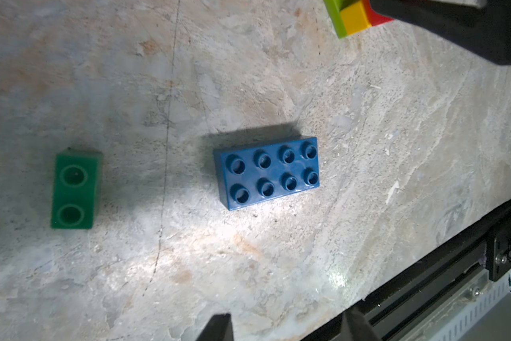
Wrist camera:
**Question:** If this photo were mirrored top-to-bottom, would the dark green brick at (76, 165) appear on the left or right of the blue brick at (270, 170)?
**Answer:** left

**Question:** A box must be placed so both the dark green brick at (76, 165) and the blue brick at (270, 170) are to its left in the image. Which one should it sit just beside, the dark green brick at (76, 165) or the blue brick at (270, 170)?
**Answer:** the blue brick

